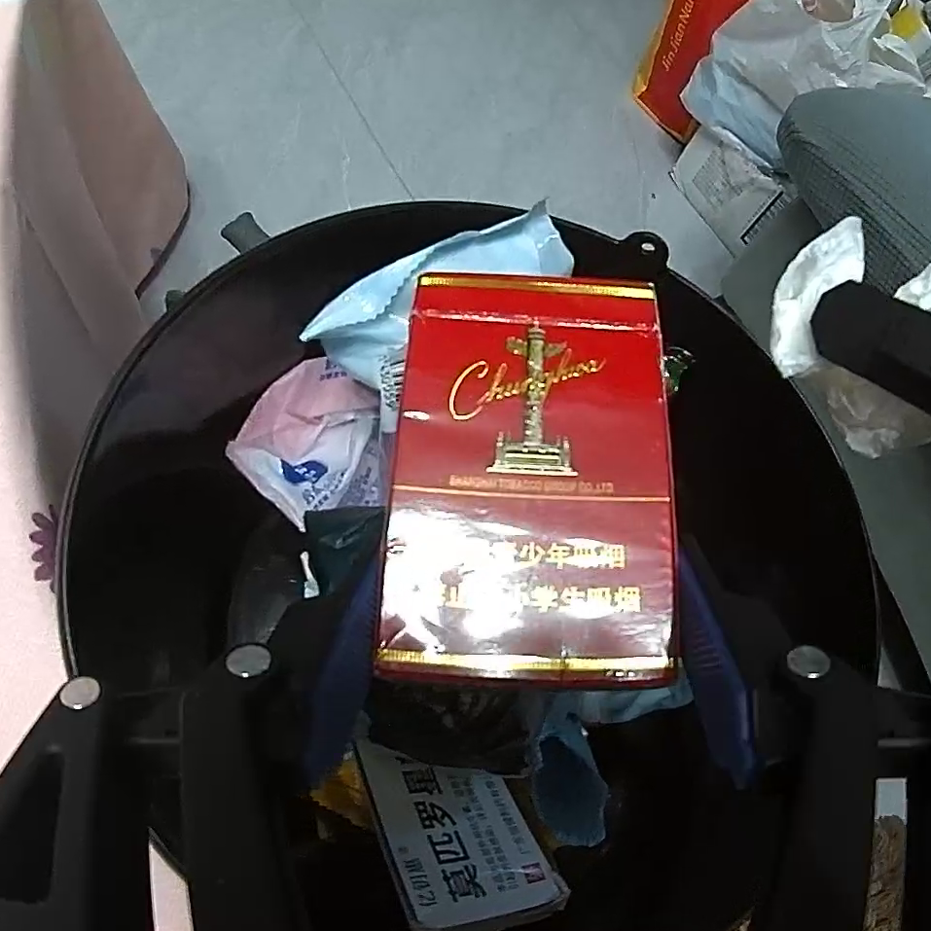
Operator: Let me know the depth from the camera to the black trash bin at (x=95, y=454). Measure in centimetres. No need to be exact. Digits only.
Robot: 10
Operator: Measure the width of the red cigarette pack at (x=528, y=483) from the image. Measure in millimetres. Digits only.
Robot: 54
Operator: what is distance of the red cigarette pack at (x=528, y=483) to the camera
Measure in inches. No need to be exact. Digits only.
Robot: 4
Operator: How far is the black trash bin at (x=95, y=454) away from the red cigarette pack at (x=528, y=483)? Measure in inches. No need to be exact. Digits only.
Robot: 4
